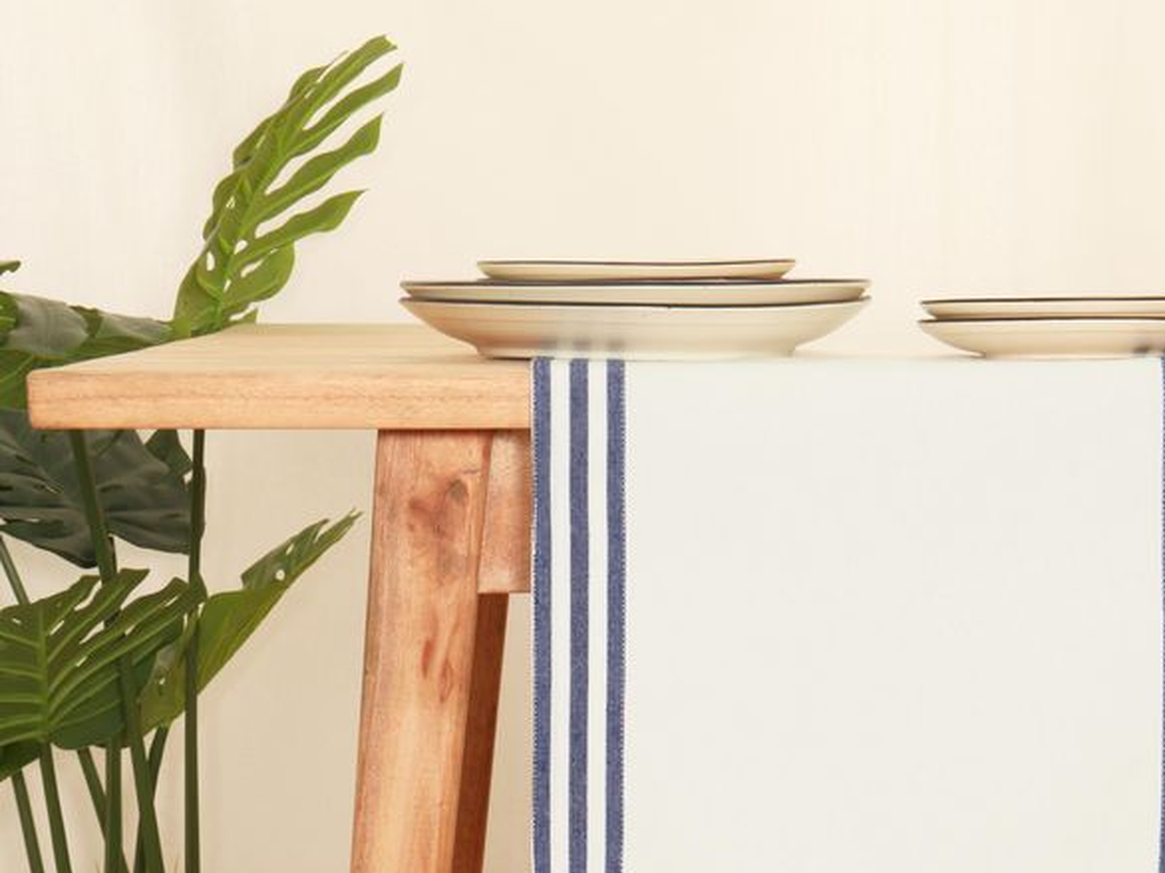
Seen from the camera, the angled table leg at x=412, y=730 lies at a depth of 5.1 feet.
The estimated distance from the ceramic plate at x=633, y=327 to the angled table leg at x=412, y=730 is 0.8 feet.
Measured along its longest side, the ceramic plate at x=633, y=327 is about 0.8 feet.
